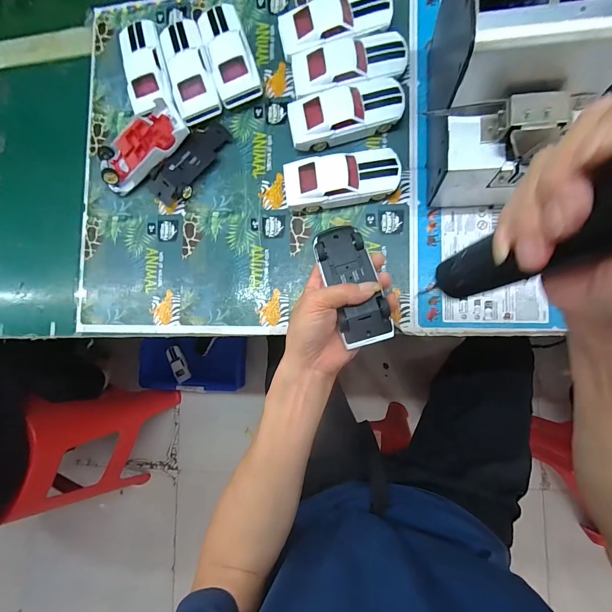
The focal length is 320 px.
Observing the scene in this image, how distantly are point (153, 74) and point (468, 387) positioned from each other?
634 millimetres

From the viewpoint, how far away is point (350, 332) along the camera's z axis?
1.030ft

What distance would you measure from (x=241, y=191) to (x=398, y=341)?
0.79 metres

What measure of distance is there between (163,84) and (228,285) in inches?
10.17

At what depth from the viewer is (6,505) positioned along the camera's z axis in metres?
0.67

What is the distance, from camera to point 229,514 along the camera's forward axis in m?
0.32

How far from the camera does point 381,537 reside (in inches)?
13.84

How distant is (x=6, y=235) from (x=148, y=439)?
3.147ft

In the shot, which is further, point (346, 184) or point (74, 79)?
point (74, 79)

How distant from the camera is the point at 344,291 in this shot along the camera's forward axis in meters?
0.30

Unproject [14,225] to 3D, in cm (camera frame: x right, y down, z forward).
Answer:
(-41.4, -11.1, 46.3)

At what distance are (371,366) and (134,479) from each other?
898mm

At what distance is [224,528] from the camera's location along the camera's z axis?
315 millimetres

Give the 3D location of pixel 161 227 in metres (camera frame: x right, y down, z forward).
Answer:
(-0.187, -0.099, 0.425)

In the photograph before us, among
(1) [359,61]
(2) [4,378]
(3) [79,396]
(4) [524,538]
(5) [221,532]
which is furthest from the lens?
(4) [524,538]

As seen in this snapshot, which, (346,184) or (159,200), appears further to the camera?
(159,200)

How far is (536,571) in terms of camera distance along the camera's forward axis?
36.24 inches

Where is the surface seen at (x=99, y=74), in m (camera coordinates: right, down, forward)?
(-0.281, -0.310, 0.462)

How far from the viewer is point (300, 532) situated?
0.36 metres

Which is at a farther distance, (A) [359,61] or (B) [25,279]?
(B) [25,279]

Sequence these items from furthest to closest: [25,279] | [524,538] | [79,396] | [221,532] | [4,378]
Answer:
[524,538] → [79,396] → [4,378] → [25,279] → [221,532]

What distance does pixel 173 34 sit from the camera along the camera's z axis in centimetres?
42.6

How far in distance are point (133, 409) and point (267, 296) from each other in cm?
87.5
